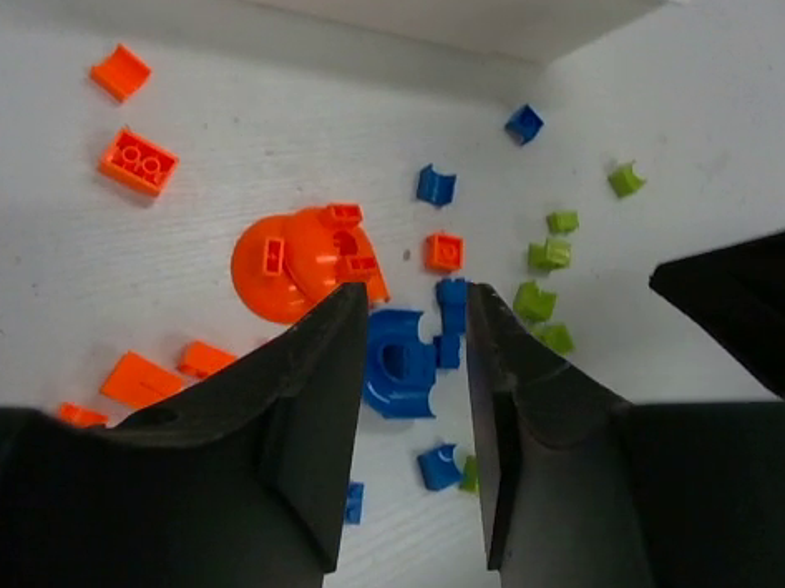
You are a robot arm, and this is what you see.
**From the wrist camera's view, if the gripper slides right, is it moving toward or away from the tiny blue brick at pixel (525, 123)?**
toward

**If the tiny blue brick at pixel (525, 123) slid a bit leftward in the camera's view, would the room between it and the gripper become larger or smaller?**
smaller

